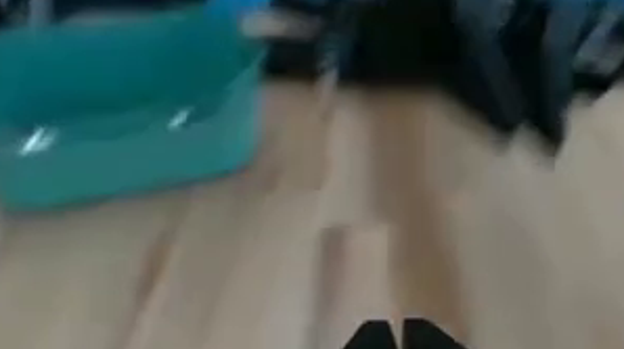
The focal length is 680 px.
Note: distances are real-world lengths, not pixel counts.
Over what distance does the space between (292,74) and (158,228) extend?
0.24 meters

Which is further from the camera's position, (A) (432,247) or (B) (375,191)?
(B) (375,191)

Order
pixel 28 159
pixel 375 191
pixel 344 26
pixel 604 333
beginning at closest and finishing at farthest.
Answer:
pixel 604 333, pixel 28 159, pixel 375 191, pixel 344 26

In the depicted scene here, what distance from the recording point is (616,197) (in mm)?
449

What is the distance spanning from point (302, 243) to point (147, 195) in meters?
0.12

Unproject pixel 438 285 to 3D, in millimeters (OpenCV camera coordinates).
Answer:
(72, 63, 377)

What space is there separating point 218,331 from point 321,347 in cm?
5.5

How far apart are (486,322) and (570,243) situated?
0.09 metres

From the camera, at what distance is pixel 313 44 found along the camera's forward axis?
0.65m

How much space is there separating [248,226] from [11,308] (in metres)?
0.14

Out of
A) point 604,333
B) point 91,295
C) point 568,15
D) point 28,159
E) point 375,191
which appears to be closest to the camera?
point 568,15

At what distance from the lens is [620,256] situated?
39.4 cm

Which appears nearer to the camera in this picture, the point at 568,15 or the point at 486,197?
the point at 568,15

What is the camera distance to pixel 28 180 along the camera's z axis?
43.1 centimetres

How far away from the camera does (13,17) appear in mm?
635

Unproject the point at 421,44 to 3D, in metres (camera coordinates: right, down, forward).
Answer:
(0.047, -0.054, 0.292)

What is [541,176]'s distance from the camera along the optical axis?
0.47 meters

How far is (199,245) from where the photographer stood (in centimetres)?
41.7

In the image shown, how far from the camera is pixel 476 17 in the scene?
0.900 ft

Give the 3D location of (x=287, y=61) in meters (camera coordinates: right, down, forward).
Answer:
(-0.021, -0.100, 0.621)

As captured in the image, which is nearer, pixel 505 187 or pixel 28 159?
pixel 28 159

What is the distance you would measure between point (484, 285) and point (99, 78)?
0.34 metres

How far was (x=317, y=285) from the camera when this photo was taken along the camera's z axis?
1.249 feet
